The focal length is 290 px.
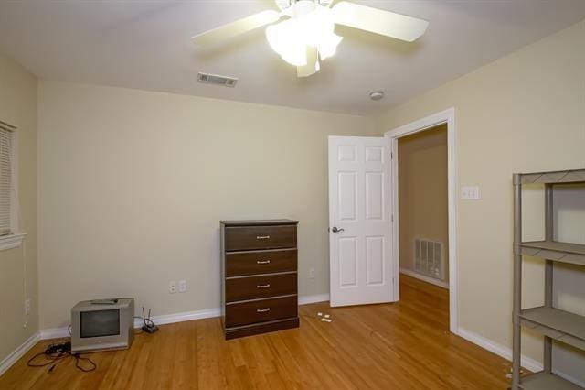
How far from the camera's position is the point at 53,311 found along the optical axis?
2.70m

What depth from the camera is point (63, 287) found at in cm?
273

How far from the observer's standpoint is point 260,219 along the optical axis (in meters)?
3.37

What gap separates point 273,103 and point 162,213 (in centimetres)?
176

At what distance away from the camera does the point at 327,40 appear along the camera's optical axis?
149 cm

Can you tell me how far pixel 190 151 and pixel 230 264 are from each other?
131 centimetres

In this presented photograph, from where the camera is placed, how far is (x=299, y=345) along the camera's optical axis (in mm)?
2533

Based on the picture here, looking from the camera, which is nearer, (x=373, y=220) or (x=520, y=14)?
(x=520, y=14)

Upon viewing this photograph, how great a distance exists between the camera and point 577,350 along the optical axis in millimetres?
1859

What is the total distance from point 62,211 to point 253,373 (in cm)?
231

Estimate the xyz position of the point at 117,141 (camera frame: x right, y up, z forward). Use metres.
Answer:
(-1.77, 0.54, 2.90)

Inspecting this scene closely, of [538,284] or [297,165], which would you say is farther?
[297,165]

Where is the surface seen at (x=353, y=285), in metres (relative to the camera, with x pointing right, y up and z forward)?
(0.73, -1.08, 3.46)

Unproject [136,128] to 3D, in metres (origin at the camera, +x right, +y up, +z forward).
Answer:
(-1.60, 0.68, 2.96)

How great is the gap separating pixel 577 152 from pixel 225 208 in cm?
300

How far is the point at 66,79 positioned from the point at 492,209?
3.99 metres

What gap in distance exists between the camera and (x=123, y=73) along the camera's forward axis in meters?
2.57

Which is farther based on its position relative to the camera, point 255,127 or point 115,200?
point 255,127

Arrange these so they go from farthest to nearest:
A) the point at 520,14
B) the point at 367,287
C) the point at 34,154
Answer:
the point at 367,287
the point at 34,154
the point at 520,14

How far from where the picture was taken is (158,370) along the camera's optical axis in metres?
2.18

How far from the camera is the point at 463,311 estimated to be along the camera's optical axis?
2668 millimetres

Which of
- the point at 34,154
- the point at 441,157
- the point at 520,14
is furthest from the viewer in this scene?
the point at 441,157

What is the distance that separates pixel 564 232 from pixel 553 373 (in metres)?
0.94
